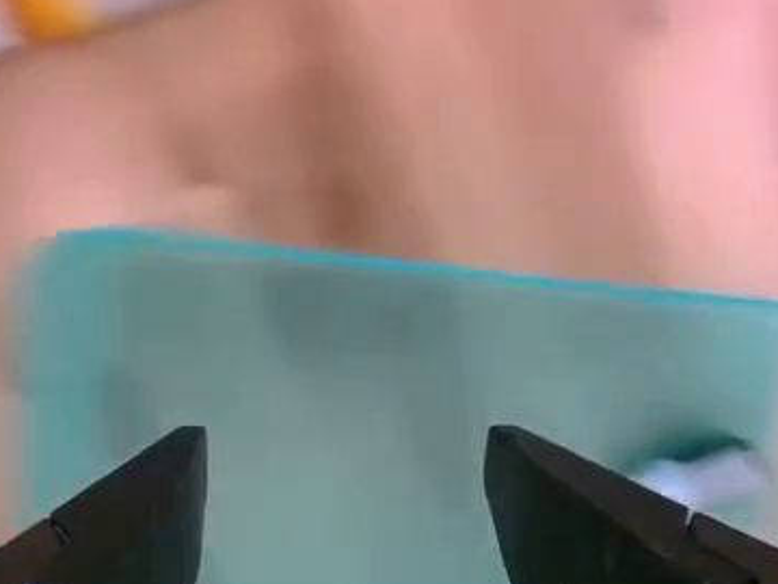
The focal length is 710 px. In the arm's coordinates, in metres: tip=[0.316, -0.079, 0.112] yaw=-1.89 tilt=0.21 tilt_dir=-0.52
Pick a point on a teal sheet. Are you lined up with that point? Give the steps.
Teal sheet: at (344, 362)
Where the gripper would land: (310, 346)
Offset right in the picture ≈ 0.011 m
Offset up in the picture ≈ -0.006 m
Picture right, in the arm's axes = (cos(yaw), sin(yaw)) = (cos(-1.89), sin(-1.89)) = (-0.314, -0.949)
Picture up, in the arm's axes = (-sin(yaw), cos(yaw)) = (0.949, -0.314)
Move = offset right × picture right + offset up × picture up = 0.011 × (-0.314, -0.949) + (-0.006) × (0.949, -0.314) = (-0.009, -0.009) m
New position = tip + move = (0.316, -0.079) + (-0.009, -0.009) = (0.307, -0.088) m
Length of the move = √((-0.009)² + (-0.009)²) = 0.013 m
Lined up (within 0.02 m)? 0.013 < 0.02, so yes
